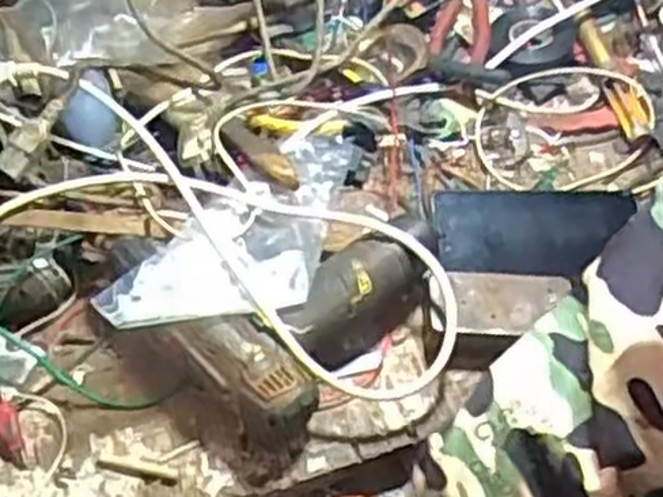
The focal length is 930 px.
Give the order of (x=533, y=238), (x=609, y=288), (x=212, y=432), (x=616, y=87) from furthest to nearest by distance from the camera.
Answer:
(x=616, y=87), (x=533, y=238), (x=212, y=432), (x=609, y=288)

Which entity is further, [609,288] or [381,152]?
[381,152]

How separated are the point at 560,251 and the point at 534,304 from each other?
76 mm

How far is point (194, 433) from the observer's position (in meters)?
0.619

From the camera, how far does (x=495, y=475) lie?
45.9cm

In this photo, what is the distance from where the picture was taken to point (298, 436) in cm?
62.0

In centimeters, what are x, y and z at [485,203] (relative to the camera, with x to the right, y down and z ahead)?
(11.6, -3.4, 70.7)

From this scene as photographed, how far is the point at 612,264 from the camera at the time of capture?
497 mm

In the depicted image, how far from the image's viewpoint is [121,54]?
79.2 cm

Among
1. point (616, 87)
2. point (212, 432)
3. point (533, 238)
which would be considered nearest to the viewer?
point (212, 432)

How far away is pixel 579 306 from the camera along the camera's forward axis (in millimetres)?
535

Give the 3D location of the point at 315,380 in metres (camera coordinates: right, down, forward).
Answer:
(-0.010, 0.086, 0.606)

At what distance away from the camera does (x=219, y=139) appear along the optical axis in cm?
71.3

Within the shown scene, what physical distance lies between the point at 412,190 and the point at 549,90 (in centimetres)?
17.8

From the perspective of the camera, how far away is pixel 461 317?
650 millimetres

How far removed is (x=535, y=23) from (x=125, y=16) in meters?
0.358

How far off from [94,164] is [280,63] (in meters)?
0.184

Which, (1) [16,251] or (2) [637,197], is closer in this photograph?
(1) [16,251]

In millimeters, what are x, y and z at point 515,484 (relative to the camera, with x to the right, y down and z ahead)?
(88, 113, 451)

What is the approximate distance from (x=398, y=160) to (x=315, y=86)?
99 millimetres

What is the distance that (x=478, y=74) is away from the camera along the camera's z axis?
803 mm

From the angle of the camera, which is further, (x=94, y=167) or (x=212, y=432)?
(x=94, y=167)
